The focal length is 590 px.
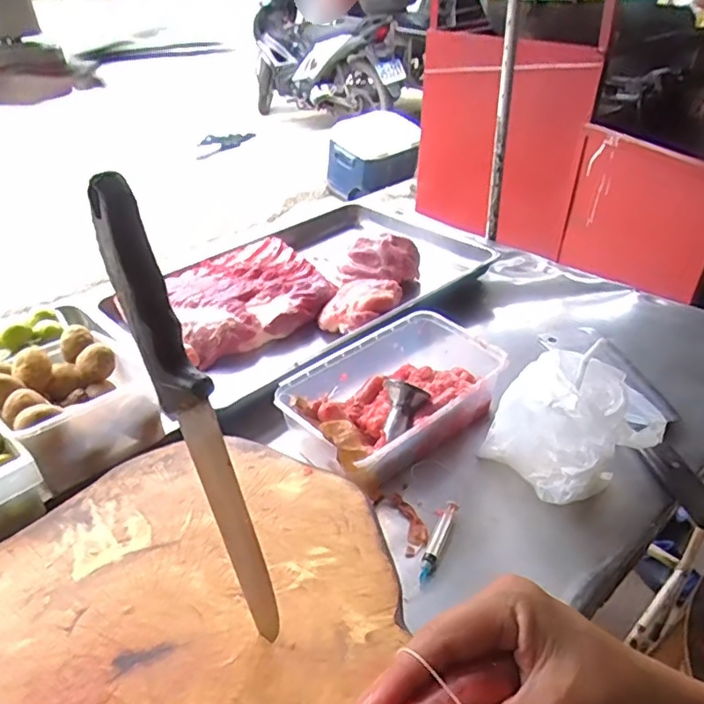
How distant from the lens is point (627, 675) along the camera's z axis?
0.818ft

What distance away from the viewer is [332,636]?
0.414 metres

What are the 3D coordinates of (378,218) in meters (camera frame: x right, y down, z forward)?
(0.055, -0.272, 1.207)

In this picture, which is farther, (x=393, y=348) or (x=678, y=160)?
(x=678, y=160)

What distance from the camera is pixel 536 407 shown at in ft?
1.809

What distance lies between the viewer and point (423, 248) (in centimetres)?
107.6

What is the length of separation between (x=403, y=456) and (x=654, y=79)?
5.529 ft

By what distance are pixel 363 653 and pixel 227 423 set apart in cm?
35.5

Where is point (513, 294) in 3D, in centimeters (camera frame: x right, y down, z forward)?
(27.2, -9.7, 99.5)

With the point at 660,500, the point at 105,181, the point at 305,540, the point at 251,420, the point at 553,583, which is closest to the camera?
the point at 105,181

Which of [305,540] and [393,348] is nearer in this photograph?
[305,540]

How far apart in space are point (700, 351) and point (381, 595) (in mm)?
638

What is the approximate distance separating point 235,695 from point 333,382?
0.388m

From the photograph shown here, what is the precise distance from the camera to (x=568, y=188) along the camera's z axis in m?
1.882

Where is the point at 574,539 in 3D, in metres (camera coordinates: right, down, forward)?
(0.220, 0.186, 0.586)

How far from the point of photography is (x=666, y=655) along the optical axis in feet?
3.548

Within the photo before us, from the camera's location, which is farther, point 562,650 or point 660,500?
point 660,500

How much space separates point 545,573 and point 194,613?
1.061 feet

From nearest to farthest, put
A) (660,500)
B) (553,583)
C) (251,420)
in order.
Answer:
(553,583)
(660,500)
(251,420)

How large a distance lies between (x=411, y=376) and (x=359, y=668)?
1.406 ft

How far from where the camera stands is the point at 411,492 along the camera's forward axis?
64.5 centimetres

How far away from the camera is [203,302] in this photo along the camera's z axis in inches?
35.20

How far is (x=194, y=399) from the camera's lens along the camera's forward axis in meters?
0.334
